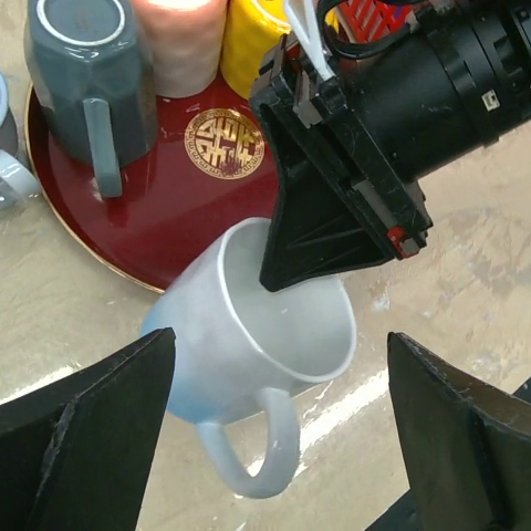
Toward the white mug at (253, 345), the plate at (206, 177) must move in the image in this vertical direction: down.
As viewed by the camera, the gripper fingers sit, relative to the plate at (206, 177), on the right.
the depth move for the plate at (206, 177) to reach the white mug at (253, 345), relative to the camera, is closer
As viewed by the camera, the white mug at (253, 345) sits, relative to the gripper fingers, on the left.
